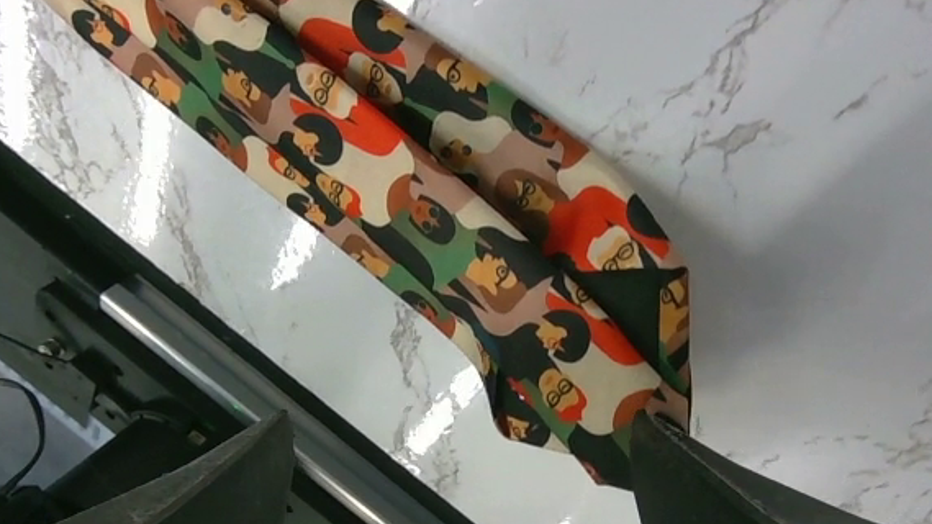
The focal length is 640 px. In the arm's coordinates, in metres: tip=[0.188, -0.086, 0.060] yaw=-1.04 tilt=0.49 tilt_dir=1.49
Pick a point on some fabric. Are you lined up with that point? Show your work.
Fabric: pixel (482, 213)
Where the gripper would land: (505, 368)
Gap right in the picture ≈ -0.011 m
Gap up in the picture ≈ 0.039 m
Picture right, in the arm's axes = (cos(yaw), sin(yaw)) = (cos(-1.04), sin(-1.04)) = (0.506, -0.862)
Picture up, in the arm's axes = (-sin(yaw), cos(yaw)) = (0.862, 0.506)
Move = gap right × picture right + gap up × picture up = -0.011 × (0.506, -0.862) + 0.039 × (0.862, 0.506) = (0.028, 0.029) m
New position = tip + move = (0.188, -0.086) + (0.028, 0.029) = (0.216, -0.057) m
Length of the move = √(0.028² + 0.029²) = 0.040 m
Lined up (within 0.02 m)? 0.040 ≥ 0.02, so no
